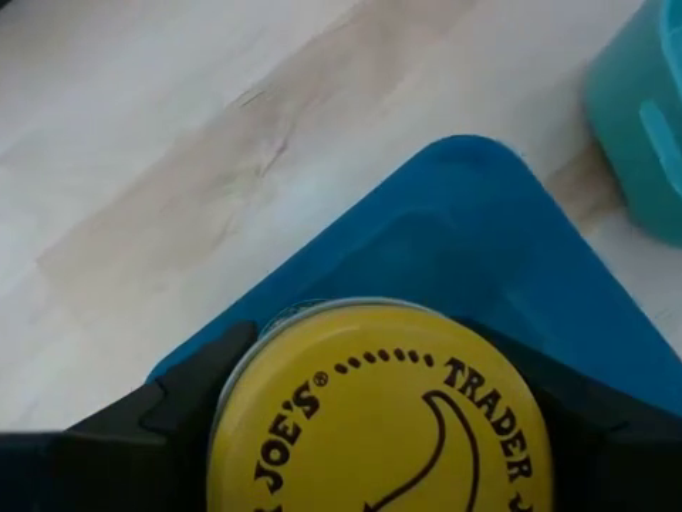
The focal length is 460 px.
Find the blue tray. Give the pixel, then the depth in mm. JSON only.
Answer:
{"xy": [485, 235], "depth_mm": 131}

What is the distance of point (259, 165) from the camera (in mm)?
190

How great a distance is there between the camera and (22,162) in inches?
7.42

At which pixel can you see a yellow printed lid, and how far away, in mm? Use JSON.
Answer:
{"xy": [381, 417], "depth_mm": 63}

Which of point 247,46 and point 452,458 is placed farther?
point 247,46

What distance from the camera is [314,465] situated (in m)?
0.062

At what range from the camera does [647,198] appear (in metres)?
0.171

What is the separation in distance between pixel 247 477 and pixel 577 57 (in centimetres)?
20.3

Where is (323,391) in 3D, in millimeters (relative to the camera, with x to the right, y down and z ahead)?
(-3, 19, 63)

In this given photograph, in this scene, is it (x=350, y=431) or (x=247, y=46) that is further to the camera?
(x=247, y=46)

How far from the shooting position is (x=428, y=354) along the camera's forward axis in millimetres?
66

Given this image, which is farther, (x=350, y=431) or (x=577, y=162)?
(x=577, y=162)

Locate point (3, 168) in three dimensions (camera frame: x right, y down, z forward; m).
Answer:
(-0.144, -0.037, 0.188)

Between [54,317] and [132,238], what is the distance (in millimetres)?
48

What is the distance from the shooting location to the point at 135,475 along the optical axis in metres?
0.047

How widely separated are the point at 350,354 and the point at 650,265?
0.581 feet

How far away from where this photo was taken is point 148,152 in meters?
0.189

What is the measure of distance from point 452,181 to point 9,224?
0.598 ft

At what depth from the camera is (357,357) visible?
0.064m
